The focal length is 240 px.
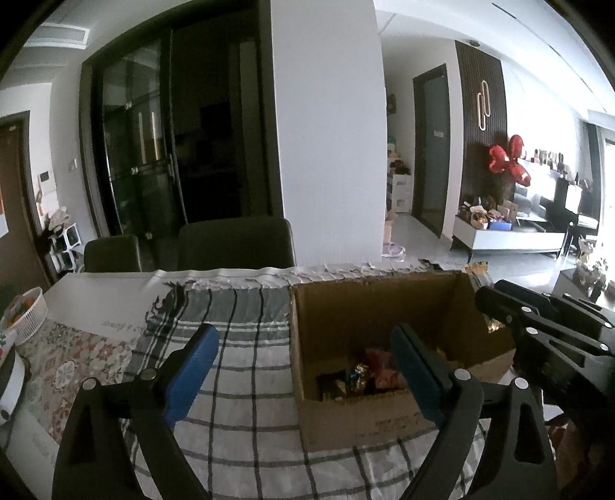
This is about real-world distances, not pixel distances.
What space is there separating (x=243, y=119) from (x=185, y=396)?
1.51 meters

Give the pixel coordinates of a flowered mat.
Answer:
(77, 358)

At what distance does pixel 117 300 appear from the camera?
49.5 cm

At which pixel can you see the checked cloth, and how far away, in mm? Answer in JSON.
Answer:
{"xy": [246, 419], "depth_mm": 254}

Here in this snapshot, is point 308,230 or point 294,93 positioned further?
point 308,230

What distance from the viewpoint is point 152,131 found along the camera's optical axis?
115.2 cm

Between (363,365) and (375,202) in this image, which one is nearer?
(363,365)

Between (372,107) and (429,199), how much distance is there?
2140 millimetres

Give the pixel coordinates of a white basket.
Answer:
(33, 314)

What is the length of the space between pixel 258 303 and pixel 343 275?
0.689ft

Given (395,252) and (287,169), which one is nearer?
(287,169)

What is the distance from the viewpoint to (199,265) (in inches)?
25.79

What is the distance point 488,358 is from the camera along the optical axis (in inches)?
7.97

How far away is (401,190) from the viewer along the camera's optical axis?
10.339ft

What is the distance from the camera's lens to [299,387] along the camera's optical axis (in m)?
0.15

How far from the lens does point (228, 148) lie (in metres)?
1.32

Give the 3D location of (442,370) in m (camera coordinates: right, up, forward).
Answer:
(0.052, -0.041, 0.072)

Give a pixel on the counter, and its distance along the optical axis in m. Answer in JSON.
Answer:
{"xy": [115, 281], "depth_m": 0.589}

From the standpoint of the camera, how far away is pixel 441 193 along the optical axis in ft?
7.89

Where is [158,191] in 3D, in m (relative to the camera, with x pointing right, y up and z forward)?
(-1.004, 0.483, 1.354)

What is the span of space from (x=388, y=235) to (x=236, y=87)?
1.57 m
